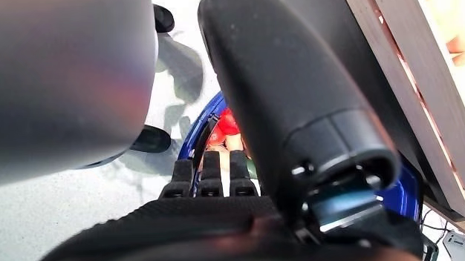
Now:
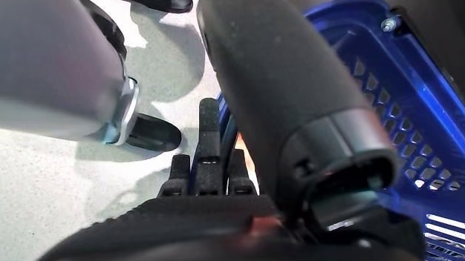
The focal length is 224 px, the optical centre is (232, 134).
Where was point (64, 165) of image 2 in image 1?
[77, 168]
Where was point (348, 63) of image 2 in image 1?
hidden
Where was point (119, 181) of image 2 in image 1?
[123, 177]
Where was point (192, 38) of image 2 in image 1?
[175, 54]
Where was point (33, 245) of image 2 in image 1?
[59, 231]
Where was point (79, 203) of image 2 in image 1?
[92, 197]
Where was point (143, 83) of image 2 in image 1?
hidden
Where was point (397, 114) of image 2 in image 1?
hidden
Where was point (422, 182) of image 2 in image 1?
hidden
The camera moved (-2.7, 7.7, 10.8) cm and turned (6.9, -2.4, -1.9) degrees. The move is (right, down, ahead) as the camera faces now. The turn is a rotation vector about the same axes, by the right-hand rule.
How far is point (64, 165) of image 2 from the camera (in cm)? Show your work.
In image 1: (77, 168)
Lens distortion: small
Corrected for the turn = (77, 168) rotated by (-6.9, 2.4, 1.9) degrees = (86, 190)
Parallax in y = 190 - 165 = 25 px
Pixels from centre = 190 - 134 = 56 px
Depth = (focal length × move down - pixels from centre × move ahead) / parallax = (224 × 7.7 - 56 × 10.8) / 25 = (1724.8 - 604.8) / 25 = 1120 / 25 = 44.8 cm
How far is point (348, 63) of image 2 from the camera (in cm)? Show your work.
In image 1: hidden, so can't triangulate
Depth ≈ 31.1 cm
